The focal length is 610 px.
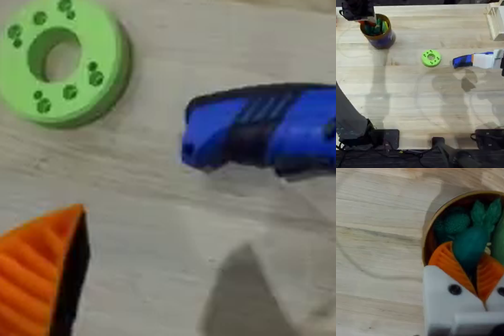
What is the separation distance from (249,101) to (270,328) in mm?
132

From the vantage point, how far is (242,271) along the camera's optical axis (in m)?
0.36

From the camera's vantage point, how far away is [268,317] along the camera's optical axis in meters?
0.35

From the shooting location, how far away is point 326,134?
1.053 ft

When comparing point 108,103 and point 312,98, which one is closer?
point 312,98

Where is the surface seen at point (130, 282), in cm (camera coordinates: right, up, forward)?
(-2.3, -7.1, 37.8)

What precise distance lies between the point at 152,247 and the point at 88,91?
4.16 inches

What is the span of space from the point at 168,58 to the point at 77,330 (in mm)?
182

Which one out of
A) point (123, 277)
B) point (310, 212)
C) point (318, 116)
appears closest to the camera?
point (318, 116)

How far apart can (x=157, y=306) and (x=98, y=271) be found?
0.04 meters

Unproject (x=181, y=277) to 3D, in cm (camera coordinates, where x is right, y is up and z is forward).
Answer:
(0.9, -6.7, 36.9)

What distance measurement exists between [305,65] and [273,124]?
0.206ft

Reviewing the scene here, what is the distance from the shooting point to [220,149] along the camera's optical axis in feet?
1.14

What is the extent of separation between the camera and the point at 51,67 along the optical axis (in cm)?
42.1

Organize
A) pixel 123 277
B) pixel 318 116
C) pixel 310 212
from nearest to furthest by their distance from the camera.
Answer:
pixel 318 116
pixel 310 212
pixel 123 277

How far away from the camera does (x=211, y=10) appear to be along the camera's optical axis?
398 millimetres

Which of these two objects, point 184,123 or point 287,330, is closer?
point 287,330

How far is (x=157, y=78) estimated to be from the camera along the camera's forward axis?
15.73 inches

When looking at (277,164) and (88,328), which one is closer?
(277,164)

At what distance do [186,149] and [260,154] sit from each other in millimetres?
44

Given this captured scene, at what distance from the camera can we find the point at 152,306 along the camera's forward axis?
1.216 feet

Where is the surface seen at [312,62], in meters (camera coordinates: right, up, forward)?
(0.090, 0.066, 0.372)

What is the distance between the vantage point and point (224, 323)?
35.6 centimetres
